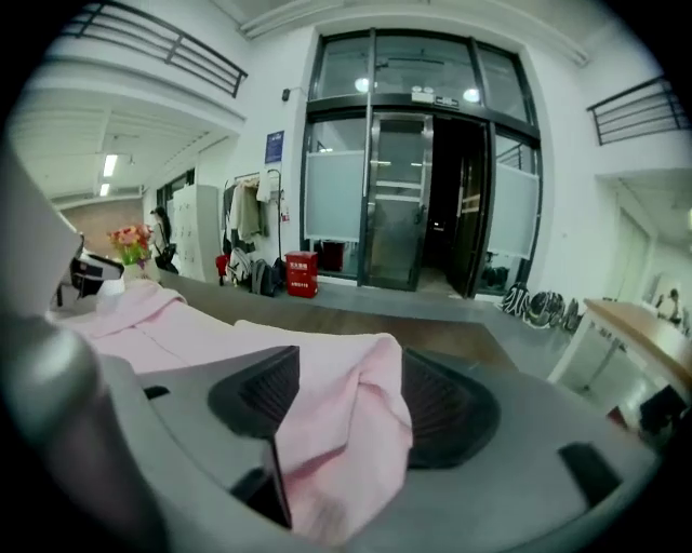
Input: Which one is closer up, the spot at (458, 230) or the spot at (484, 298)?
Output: The spot at (484, 298).
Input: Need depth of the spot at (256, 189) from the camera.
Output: 1.76 m.
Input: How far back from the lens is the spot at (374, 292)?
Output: 2.22 m.
